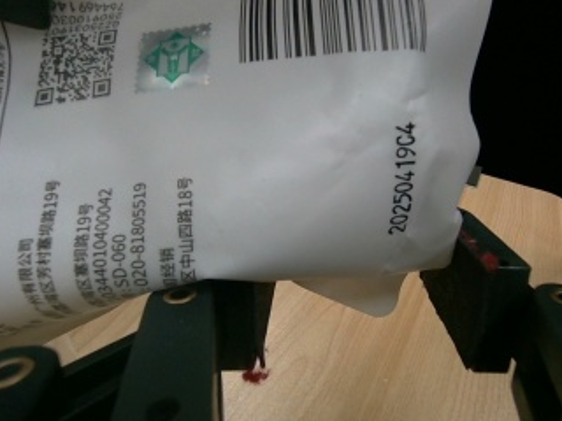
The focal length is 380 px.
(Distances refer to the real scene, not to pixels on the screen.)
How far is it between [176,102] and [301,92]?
21 millimetres

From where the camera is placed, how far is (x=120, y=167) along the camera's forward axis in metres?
0.066

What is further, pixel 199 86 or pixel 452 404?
pixel 452 404

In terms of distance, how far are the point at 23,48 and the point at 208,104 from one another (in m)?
0.035

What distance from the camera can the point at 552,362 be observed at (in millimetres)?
54

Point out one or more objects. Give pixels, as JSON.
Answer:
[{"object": "barcode", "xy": [334, 28]}]

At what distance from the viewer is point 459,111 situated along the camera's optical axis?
0.061 m

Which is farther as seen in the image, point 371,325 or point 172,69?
point 371,325

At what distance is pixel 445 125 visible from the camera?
0.196 ft

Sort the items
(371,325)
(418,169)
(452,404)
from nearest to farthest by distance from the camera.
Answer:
(418,169) → (452,404) → (371,325)

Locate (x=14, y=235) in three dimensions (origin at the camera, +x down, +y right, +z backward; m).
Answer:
(0.004, -0.043, -0.065)

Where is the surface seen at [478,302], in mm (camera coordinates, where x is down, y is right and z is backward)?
(17, 37, -68)

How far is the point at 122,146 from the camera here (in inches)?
2.61

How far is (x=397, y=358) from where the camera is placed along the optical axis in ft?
0.633

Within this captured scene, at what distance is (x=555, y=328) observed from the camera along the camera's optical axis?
2.15 inches

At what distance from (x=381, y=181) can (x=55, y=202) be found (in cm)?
5.4

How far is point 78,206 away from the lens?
6.6cm
